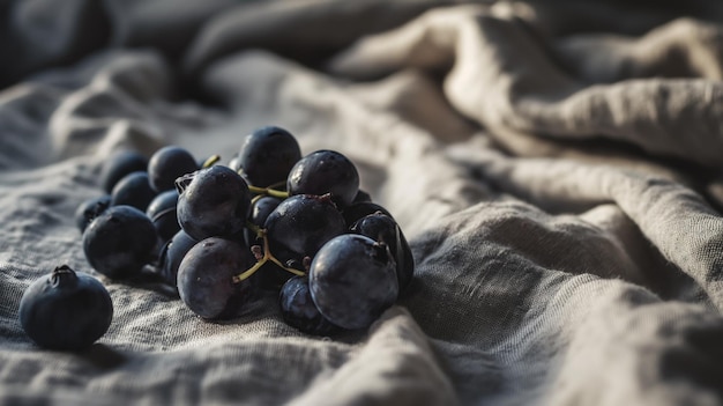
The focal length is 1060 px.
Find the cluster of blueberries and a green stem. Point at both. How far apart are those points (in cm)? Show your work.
Cluster of blueberries: at (231, 241), depth ~ 20.2 cm
Green stem: at (263, 258), depth ~ 20.0 cm
Offset in the image plane ~ 0.7 cm
Depth offset = 20.2 - 20.0 = 0.2 cm
Distance = sqrt(offset in the image plane**2 + depth offset**2) = sqrt(0.7**2 + 0.2**2) = 0.7 cm
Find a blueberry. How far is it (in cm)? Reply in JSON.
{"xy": [352, 280], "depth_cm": 18.5}
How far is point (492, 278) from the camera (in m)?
0.210
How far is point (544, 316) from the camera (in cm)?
19.6
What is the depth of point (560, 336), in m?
0.188
